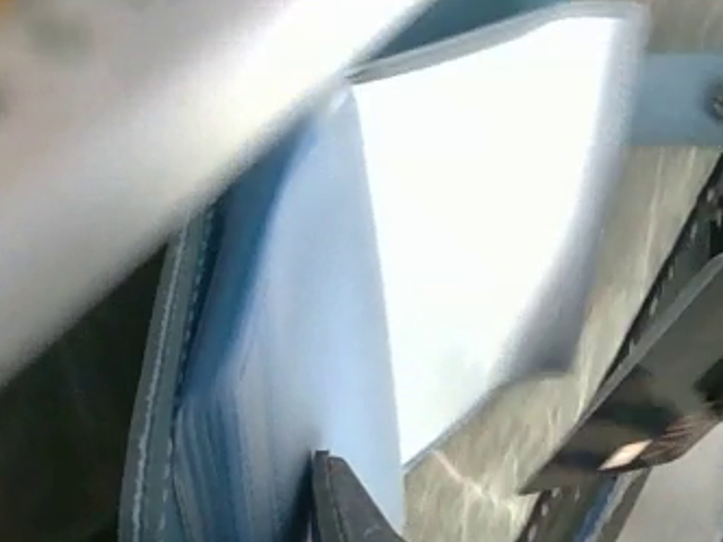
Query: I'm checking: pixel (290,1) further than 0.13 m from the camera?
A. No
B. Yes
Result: A.
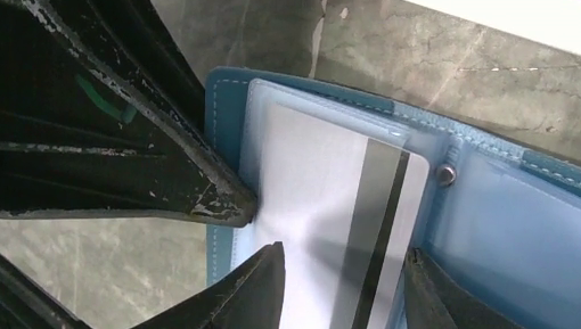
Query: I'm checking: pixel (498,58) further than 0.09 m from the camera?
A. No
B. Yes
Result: B.
